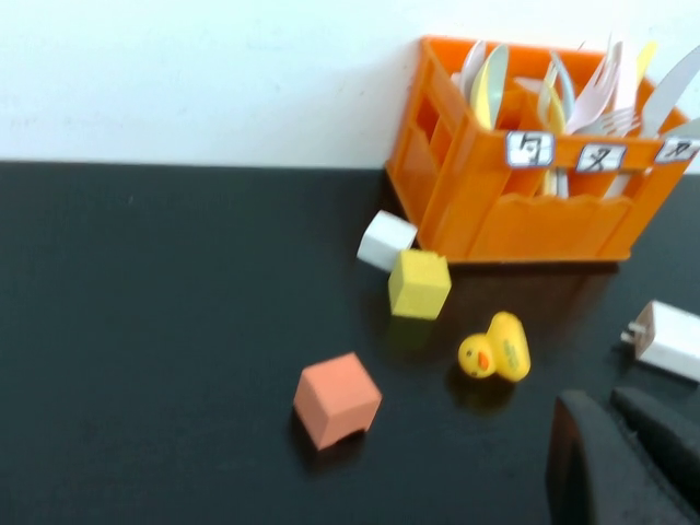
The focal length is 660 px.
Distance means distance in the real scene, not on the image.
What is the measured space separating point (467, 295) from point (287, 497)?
24.6 centimetres

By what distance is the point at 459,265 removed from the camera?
588mm

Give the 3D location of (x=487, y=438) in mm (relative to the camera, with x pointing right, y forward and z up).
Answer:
(97, 454, -114)

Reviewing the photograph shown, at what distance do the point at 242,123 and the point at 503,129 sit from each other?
233 mm

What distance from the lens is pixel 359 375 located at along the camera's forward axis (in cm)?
41.9

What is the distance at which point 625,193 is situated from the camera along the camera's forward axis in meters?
0.574

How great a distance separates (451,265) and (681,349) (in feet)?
0.634

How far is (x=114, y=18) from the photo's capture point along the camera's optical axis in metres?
0.498

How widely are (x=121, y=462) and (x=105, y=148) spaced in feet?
0.983

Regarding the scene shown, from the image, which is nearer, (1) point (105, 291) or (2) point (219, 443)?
(2) point (219, 443)

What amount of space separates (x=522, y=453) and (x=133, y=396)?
0.852 ft

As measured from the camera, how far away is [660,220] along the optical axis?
722mm

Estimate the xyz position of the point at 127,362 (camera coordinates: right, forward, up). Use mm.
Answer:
(-143, 434, -59)

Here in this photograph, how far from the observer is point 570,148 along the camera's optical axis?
0.491m

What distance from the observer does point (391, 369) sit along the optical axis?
0.480 meters

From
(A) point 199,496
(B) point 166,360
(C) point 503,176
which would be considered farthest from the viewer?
(C) point 503,176

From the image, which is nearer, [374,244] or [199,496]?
[199,496]

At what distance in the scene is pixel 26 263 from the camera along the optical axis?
0.480 meters

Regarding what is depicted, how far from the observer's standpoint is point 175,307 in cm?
47.8

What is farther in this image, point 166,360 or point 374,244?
point 374,244

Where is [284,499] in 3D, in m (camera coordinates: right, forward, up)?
(-0.036, 0.388, -0.133)

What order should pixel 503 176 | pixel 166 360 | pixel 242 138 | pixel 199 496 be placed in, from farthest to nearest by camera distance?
pixel 242 138 > pixel 503 176 > pixel 166 360 > pixel 199 496

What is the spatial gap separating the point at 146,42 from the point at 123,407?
0.285 metres
